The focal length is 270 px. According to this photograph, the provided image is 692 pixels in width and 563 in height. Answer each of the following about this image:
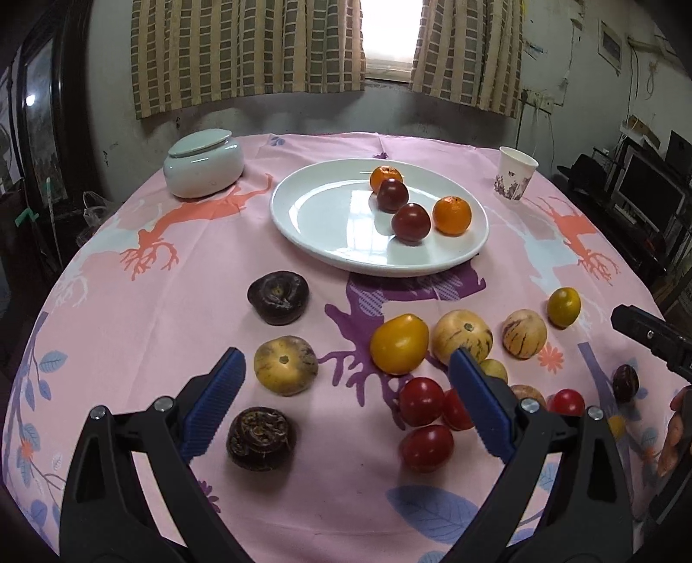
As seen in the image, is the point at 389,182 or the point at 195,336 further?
the point at 389,182

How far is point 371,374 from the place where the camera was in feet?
0.579

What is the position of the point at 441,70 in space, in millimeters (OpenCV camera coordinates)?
(339, -719, 689)

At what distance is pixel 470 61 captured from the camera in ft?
1.997

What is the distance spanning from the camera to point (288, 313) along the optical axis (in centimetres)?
19.9

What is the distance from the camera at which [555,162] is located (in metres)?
0.976

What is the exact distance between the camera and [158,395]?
0.146 meters

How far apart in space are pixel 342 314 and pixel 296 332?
0.131ft

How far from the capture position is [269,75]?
0.692 m

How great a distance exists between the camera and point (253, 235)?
0.282m

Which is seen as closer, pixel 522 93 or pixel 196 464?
pixel 196 464

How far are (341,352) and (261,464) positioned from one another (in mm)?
99

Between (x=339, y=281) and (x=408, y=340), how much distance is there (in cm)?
9.6

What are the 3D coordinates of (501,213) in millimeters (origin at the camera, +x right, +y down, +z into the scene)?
(239, -93, 349)

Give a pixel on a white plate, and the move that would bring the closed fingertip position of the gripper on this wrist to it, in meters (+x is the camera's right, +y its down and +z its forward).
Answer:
[329, 225], offset (-0.018, -0.089, 0.164)

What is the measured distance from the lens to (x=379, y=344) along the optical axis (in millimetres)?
166

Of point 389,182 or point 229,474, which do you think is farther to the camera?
point 389,182

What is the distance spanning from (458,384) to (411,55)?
1126 millimetres
